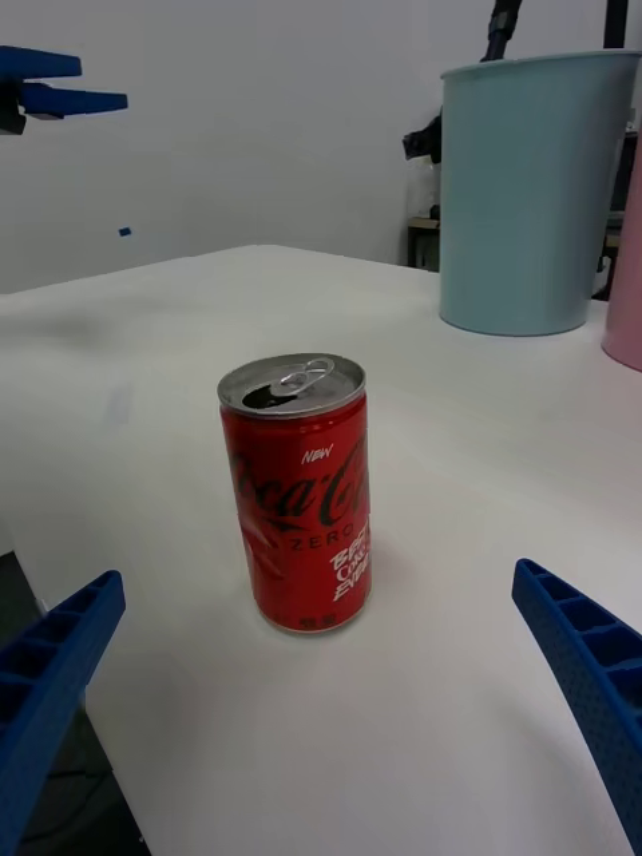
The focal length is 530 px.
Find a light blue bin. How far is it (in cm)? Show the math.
Pixel: (527, 174)
Edges: (538, 334), (542, 58)
Apparent size = sqrt((542 - 538)**2 + (334 - 58)**2) = 276 px
Real size ~ 21.7 cm
Distance = focal length * real size / apparent size = 530 * 21.7 / 276 = 41.7 cm
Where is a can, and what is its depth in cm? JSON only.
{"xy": [297, 447], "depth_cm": 16.7}
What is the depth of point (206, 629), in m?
0.219
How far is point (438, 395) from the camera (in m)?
0.398
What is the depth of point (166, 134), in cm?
132.9
